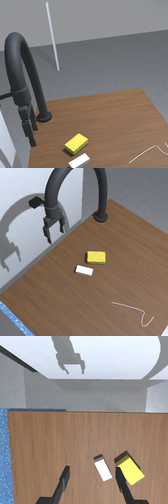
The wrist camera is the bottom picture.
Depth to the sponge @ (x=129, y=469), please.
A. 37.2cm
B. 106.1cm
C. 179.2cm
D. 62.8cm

A.

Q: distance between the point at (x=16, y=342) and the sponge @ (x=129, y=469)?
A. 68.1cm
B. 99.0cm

A.

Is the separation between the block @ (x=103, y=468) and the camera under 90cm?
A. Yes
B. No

A.

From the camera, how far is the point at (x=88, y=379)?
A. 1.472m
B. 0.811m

B.

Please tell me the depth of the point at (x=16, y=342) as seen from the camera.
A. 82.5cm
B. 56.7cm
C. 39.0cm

C.

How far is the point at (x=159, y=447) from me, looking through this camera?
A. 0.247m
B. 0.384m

B.

